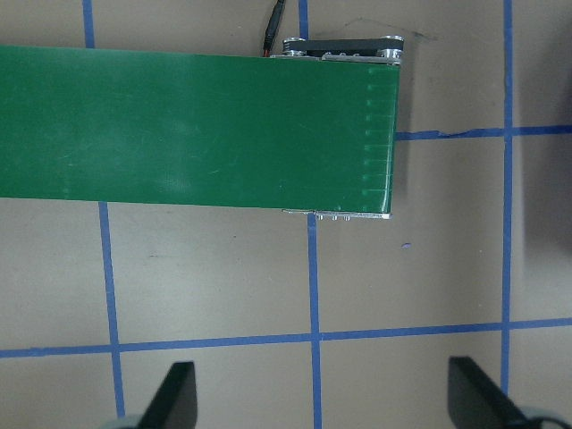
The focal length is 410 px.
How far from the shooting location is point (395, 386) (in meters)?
0.53

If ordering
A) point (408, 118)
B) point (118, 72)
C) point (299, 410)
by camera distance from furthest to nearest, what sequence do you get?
point (299, 410) > point (408, 118) > point (118, 72)

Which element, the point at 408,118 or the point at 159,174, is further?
the point at 408,118

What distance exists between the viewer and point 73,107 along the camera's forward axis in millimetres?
411

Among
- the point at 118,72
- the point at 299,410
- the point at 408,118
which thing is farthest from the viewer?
the point at 299,410

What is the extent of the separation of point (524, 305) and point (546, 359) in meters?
0.08

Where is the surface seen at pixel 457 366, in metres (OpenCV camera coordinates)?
(0.055, 0.052, 0.138)

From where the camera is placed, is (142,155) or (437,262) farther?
(437,262)

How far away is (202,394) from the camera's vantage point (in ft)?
1.71

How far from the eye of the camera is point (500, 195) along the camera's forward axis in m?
0.51

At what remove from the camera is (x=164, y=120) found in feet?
1.36

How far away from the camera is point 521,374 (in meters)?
0.53

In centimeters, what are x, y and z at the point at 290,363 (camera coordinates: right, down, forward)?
(-0.1, 19.1, 52.0)

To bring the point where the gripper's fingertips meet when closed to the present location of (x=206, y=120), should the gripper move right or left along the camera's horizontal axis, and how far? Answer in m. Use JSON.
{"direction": "left", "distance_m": 0.097}

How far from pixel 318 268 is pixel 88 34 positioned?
382 millimetres

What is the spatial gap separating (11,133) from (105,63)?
0.12m

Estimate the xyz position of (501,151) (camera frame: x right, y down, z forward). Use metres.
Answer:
(0.256, -0.073, 0.501)

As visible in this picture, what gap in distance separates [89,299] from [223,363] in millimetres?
181

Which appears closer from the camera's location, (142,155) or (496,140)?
(142,155)

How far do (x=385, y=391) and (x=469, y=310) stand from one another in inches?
5.86

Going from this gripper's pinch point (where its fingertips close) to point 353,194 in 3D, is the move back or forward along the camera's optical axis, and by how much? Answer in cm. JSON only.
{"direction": "forward", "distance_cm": 26.9}

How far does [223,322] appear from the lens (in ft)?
1.68

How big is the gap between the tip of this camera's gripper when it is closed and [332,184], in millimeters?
284

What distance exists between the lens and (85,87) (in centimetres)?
41.0

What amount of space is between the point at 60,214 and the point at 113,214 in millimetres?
63

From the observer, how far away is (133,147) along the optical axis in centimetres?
41.7

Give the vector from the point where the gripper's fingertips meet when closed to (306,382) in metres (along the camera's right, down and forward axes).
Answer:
(0.008, 0.156, 0.364)
